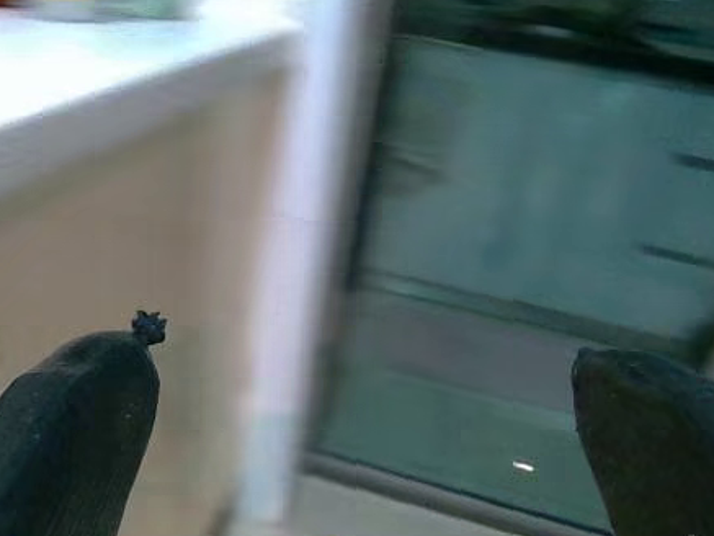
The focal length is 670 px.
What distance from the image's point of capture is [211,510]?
0.94m

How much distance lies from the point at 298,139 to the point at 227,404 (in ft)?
1.17

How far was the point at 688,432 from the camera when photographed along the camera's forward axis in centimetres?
7.5

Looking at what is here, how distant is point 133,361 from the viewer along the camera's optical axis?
8.8 centimetres

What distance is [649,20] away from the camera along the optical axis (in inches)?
41.72

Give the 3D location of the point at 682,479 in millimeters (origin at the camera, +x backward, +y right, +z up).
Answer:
(-75, 36, -23)

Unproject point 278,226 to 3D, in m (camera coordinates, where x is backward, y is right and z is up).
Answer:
(-0.840, -0.100, 0.052)

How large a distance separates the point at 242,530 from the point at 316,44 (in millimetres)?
747

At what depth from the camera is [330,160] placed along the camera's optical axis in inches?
32.23

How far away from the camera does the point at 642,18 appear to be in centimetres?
106.1

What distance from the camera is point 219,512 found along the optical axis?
1.01 metres

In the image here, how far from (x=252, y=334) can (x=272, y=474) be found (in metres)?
0.27

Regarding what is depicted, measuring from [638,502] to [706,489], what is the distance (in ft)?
0.04

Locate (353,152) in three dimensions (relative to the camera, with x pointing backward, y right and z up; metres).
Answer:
(-0.903, -0.006, 0.153)

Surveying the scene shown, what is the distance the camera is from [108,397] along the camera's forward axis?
0.08 m

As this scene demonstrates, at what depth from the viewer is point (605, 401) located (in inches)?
3.61

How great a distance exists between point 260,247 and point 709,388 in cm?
78.2
